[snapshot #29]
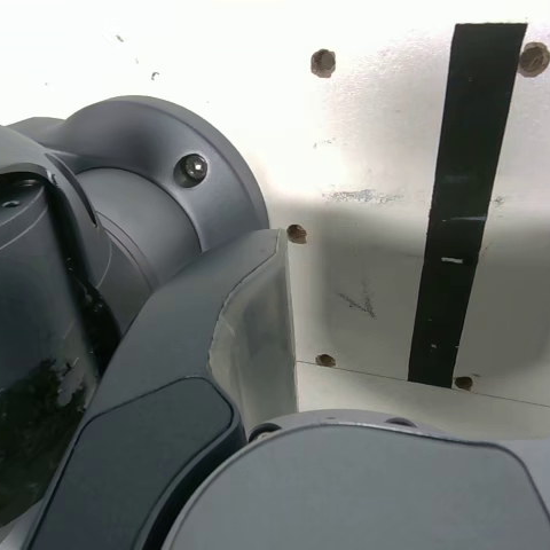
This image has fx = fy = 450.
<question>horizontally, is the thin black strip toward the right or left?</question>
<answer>right</answer>
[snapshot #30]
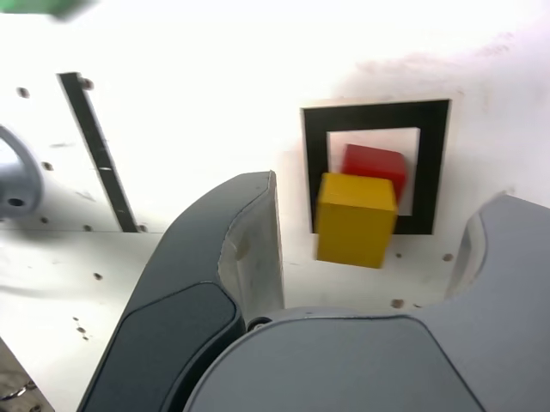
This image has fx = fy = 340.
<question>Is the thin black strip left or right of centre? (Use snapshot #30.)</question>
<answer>left</answer>
